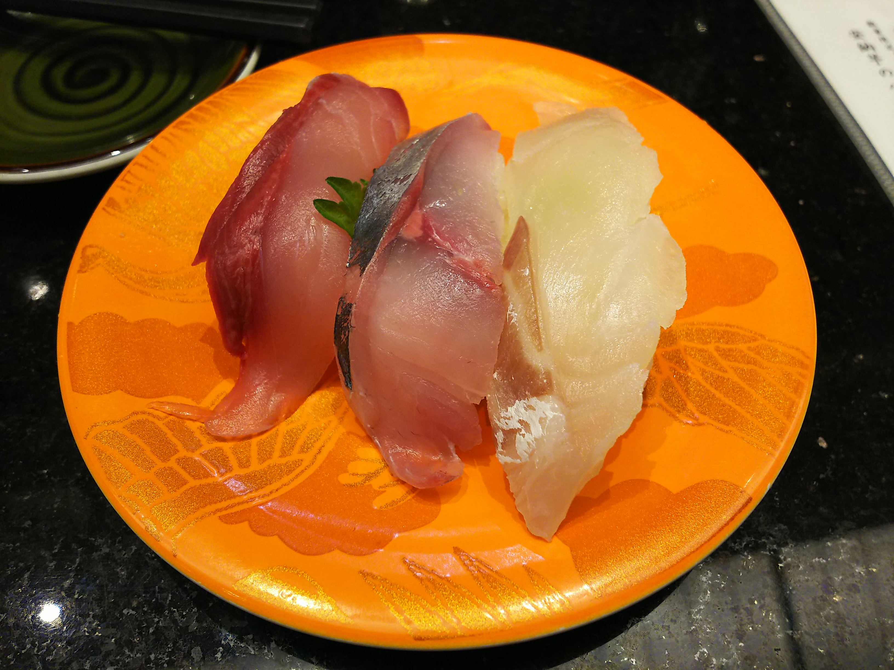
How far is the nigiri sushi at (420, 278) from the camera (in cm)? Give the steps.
Edge pixels: (474, 115), (399, 478)
Physical span ≈ 7.6 cm
Span in the image = √((474 - 399)² + (478 - 115)²) = 371 px
Focal length ≈ 700 px
Distance = focal length × physical span / span in the image = 700 × 7.6 / 371 = 14.3 cm
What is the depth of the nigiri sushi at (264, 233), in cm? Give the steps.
Edge pixels: (340, 73), (223, 436)
Physical span ≈ 8.2 cm
Span in the image = √((340 - 223)² + (436 - 73)²) = 381 px
Distance = focal length × physical span / span in the image = 700 × 8.2 / 381 = 15.1 cm
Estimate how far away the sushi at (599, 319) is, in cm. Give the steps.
Edge pixels: (581, 110), (548, 539)
Physical span ≈ 8.7 cm
Span in the image = √((581 - 548)² + (539 - 110)²) = 430 px
Distance = focal length × physical span / span in the image = 700 × 8.7 / 430 = 14.2 cm
